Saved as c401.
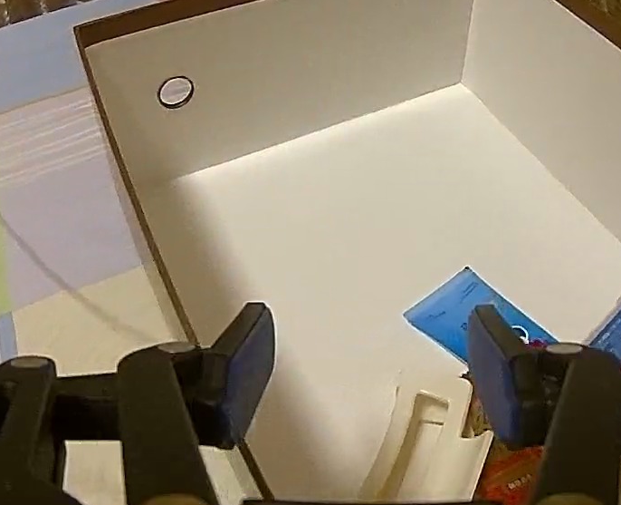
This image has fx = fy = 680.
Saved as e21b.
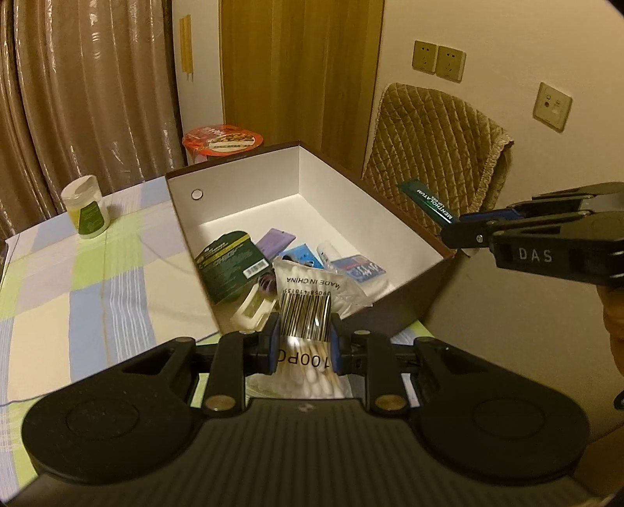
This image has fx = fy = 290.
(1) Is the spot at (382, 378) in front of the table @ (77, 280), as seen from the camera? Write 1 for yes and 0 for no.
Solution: 1
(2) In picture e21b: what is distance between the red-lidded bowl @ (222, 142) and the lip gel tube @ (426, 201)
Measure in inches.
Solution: approximately 18.1in
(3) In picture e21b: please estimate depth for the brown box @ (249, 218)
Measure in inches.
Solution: approximately 20.0in
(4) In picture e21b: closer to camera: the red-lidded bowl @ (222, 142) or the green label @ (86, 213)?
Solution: the green label
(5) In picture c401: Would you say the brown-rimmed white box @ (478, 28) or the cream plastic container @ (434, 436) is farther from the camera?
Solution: the brown-rimmed white box
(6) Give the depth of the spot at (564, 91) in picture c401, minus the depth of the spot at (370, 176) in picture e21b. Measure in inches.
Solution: -21.5in
